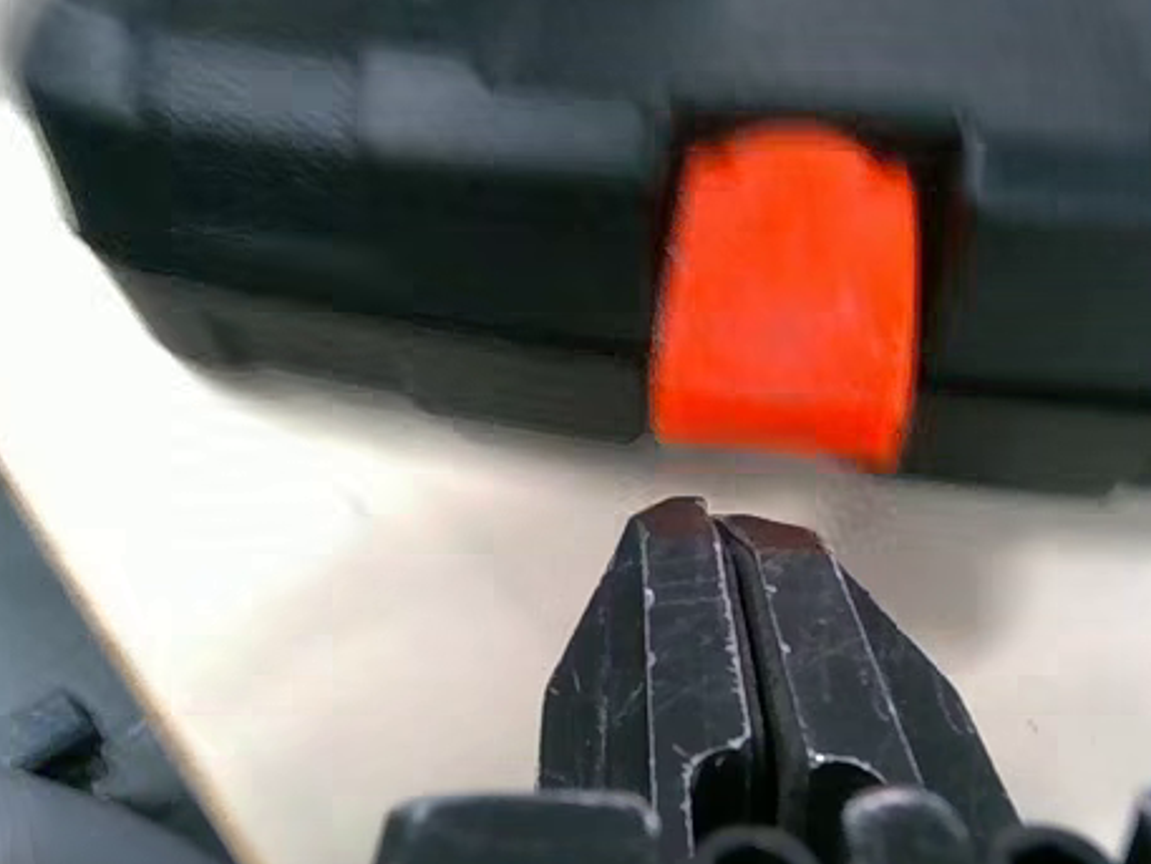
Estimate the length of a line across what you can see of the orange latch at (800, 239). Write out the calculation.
Real span ~ 3.7 cm
Edges: (773, 452), (816, 125)
Apparent span = sqrt((816 - 773)**2 + (452 - 125)**2) = 330 px
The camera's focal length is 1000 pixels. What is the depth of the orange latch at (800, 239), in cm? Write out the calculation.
Distance = focal length * real span / apparent span = 1000 * 3.7 / 330 = 11.2 cm
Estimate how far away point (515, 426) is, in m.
0.17
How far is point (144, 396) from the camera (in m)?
0.18
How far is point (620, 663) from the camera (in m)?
0.07
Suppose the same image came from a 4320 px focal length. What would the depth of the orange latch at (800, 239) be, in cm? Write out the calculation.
Distance = focal length * real span / apparent span = 4320 * 3.7 / 330 = 48.4 cm
